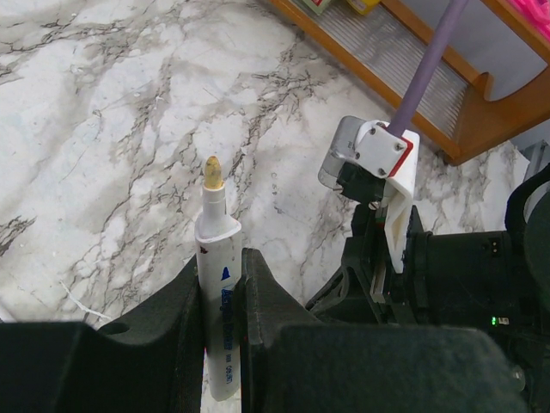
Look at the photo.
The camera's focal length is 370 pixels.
deeper object, the surface at 370,355 vs the surface at 316,286: surface at 316,286
farther target (the surface at 127,48, the surface at 468,169): surface at 468,169
farther one between the surface at 137,161 and the surface at 168,337: surface at 137,161
the surface at 74,133 z-depth (centimeters): 28.3
3D distance between the surface at 316,286 and the surface at 137,161 (centimeters): 19.0
the surface at 127,48 → the surface at 468,169 length (centimeters): 44.6
